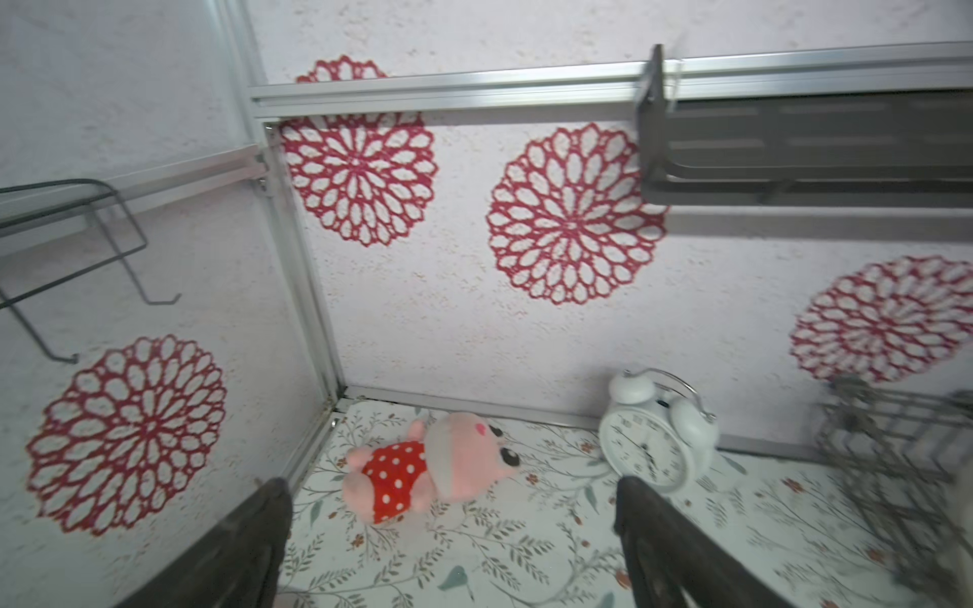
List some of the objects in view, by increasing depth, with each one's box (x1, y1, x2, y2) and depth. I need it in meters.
1. white alarm clock: [599, 368, 719, 493]; 0.380 m
2. pink plush toy: [343, 412, 520, 523]; 0.384 m

